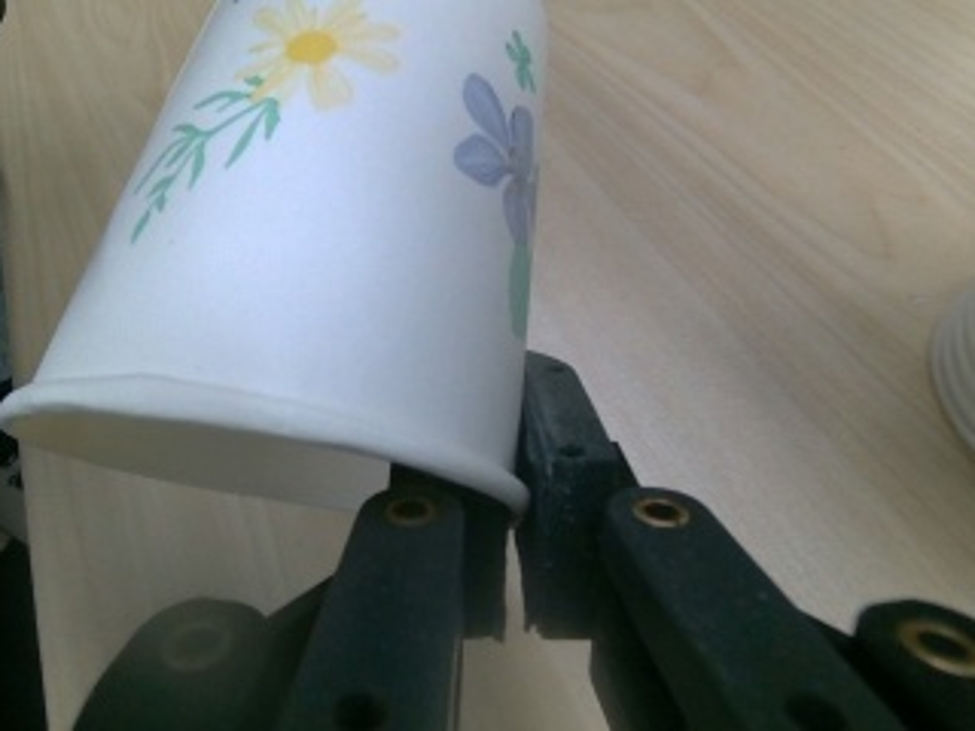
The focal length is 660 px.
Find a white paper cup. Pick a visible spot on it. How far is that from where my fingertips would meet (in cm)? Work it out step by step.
Where the fingertips would meet: pixel (493, 403), depth ≈ 11.2 cm
White paper cup: pixel (287, 348), depth ≈ 7.0 cm
Forward = object depth - fingertip depth = 7.0 - 11.2 = -4.2 cm
Right of the fingertips ≈ -2.5 cm
Down from the fingertips ≈ -0.8 cm
Distance = √(forward² + right² + down²) = √((-4.2)² + (-2.5)² + (-0.8)²) = 5.0 cm
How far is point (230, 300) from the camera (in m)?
0.071
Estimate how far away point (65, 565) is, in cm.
16.9
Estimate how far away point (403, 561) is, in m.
0.063
